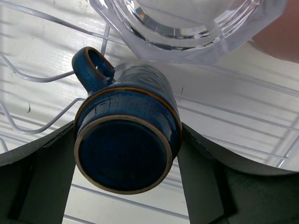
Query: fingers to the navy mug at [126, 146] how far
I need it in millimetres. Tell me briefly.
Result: Around 49mm to the navy mug at [126, 146].
